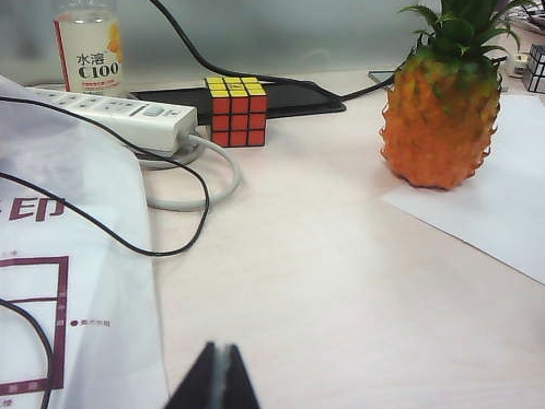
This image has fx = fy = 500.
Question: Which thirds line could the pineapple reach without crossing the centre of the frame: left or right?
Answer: right

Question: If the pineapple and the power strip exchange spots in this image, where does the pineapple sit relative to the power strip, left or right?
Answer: left

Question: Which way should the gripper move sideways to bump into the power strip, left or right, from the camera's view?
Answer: left

